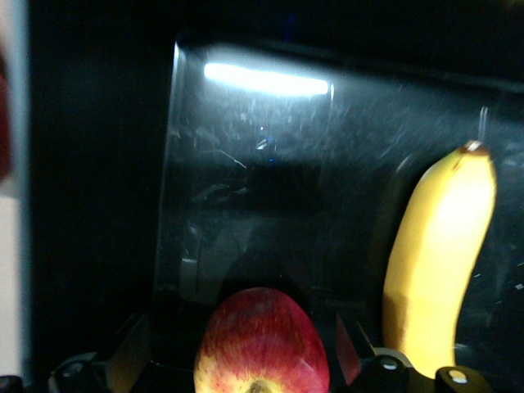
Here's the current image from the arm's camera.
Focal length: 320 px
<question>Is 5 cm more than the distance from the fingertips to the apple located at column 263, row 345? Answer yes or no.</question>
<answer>yes</answer>
